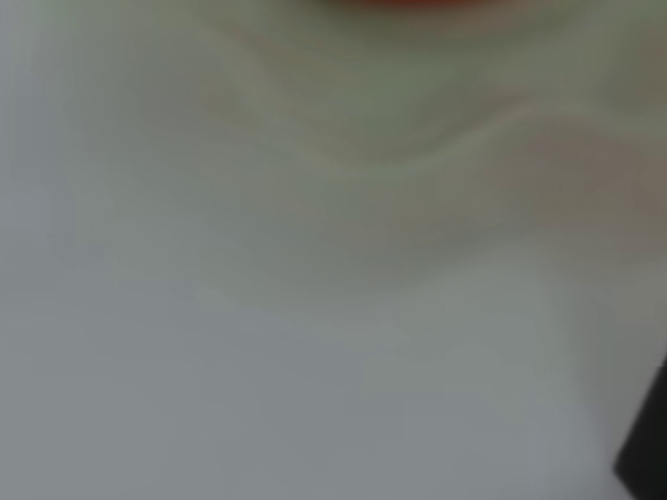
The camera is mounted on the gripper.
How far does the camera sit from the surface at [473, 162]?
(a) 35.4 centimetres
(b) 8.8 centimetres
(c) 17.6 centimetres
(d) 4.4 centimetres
(a)
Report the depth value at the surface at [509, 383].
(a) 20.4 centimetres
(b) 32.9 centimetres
(b)
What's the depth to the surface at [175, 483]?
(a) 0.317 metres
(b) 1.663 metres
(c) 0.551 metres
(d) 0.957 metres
(a)
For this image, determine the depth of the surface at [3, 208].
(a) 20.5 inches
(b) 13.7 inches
(b)
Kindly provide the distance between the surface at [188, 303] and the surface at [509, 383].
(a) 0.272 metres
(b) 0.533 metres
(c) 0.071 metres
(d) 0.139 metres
(c)
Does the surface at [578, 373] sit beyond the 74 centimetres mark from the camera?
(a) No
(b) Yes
(a)
